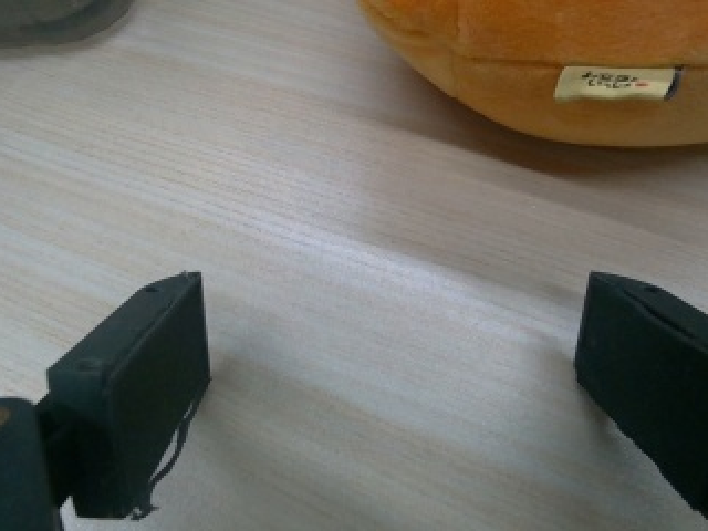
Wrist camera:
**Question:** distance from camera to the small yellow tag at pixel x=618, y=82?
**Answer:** 3.5 inches

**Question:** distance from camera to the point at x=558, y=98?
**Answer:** 3.7 inches

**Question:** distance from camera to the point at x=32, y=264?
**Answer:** 4.8 inches

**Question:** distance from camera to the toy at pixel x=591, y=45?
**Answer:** 3.5 inches

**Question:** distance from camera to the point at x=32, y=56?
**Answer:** 6.3 inches

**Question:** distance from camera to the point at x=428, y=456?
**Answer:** 3.9 inches

